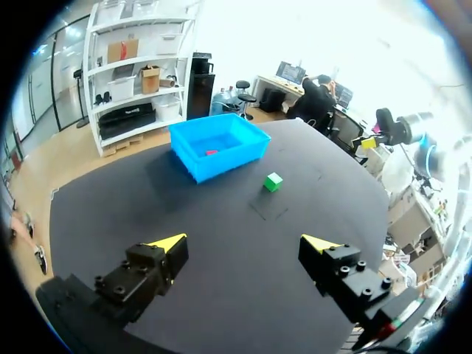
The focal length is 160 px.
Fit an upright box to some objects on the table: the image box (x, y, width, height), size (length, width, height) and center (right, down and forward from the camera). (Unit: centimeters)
- green cube: [264, 173, 19, 19]; [3.5, 2.7, 2.9]; [8.7, 1.7, 36.3] cm

